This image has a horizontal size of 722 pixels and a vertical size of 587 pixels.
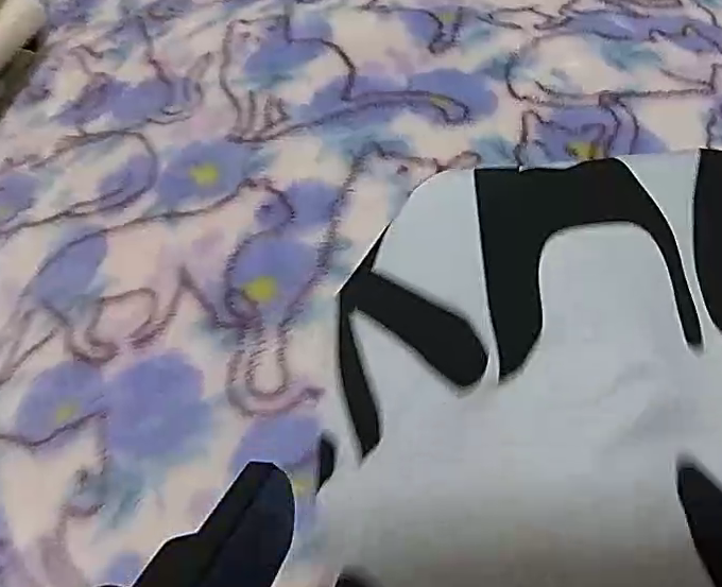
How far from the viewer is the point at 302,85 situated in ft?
0.991

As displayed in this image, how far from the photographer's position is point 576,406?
0.114 meters

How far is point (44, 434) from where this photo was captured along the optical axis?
218 mm

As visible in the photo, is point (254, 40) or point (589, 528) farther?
point (254, 40)

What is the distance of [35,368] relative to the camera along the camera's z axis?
0.777 ft

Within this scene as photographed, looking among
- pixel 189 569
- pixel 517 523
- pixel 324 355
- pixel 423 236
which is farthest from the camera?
pixel 324 355

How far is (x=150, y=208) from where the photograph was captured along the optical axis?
274mm

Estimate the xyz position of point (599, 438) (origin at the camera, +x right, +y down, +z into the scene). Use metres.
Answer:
(0.042, 0.026, 0.110)

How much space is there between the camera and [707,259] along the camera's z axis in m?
0.136

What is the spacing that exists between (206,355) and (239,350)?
0.041 feet

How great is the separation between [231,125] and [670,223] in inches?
8.40

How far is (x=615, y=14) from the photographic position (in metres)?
0.302

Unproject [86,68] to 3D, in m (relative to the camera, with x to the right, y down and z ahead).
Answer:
(-0.172, -0.132, 0.356)

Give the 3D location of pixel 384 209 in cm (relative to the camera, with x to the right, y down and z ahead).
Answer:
(0.9, -3.2, 24.9)

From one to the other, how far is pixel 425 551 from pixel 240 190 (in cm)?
18.9

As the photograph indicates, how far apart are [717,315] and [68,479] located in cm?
20.6

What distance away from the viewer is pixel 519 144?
25.8cm

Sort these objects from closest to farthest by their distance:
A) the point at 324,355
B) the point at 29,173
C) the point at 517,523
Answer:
the point at 517,523 < the point at 324,355 < the point at 29,173

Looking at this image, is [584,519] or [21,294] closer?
[584,519]

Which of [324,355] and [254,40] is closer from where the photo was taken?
[324,355]

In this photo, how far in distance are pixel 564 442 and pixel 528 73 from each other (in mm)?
218

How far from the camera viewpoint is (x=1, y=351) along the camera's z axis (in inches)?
9.70
